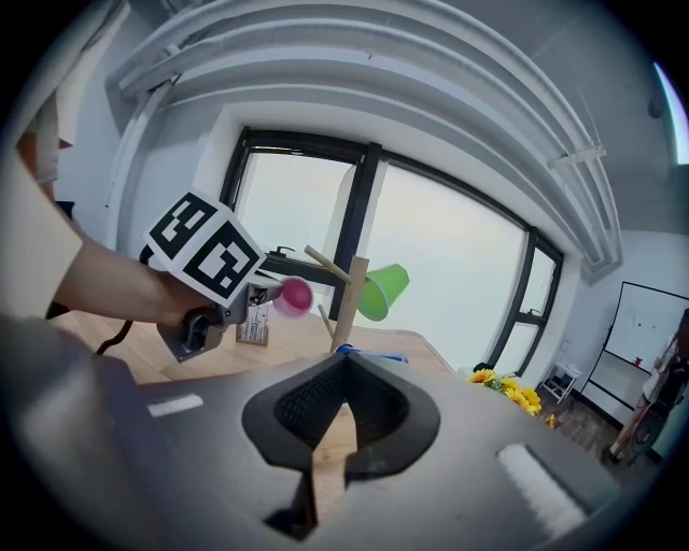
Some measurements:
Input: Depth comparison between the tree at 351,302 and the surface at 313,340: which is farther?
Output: The surface at 313,340, by depth.
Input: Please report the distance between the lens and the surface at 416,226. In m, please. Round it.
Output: Its depth is about 1.07 m.
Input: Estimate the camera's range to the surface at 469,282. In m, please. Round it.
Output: 1.15 m.
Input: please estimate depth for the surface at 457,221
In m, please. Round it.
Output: It's roughly 1.07 m from the lens.
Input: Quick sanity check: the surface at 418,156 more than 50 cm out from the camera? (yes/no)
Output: Yes
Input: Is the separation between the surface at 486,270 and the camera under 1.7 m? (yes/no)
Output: Yes
